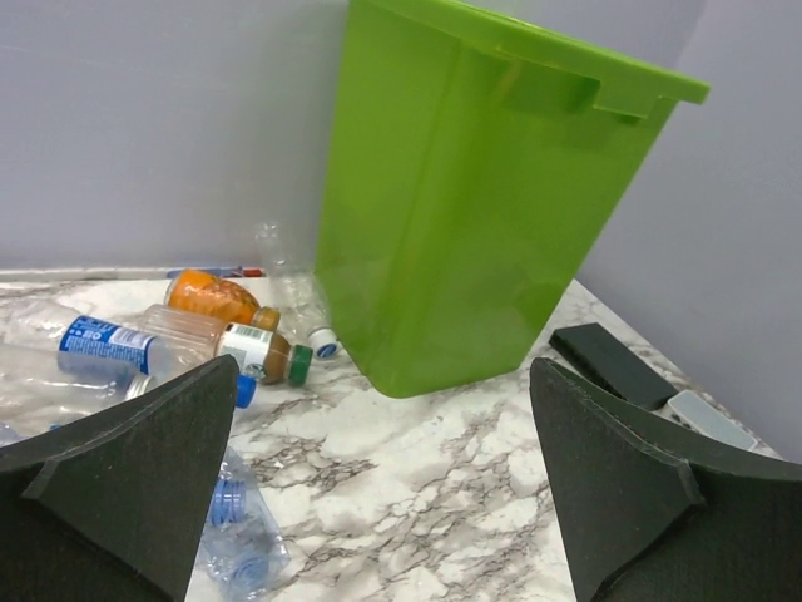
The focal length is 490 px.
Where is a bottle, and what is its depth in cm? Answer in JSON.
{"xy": [196, 291], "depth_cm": 52.1}
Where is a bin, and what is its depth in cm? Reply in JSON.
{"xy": [494, 134], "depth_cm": 37.9}
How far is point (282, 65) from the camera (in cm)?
56.3
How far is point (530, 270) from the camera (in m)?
0.520
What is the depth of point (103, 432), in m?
0.088
